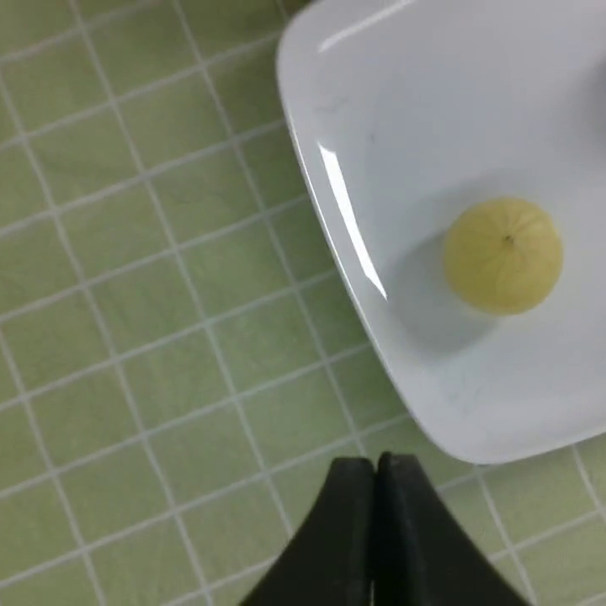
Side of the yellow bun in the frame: right.
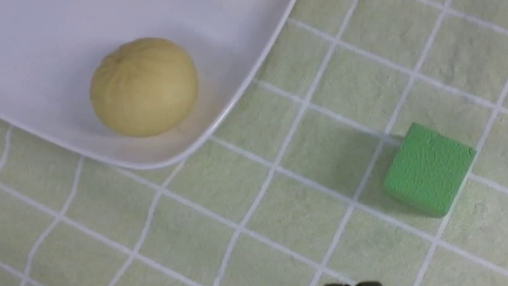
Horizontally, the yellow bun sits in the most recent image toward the left.
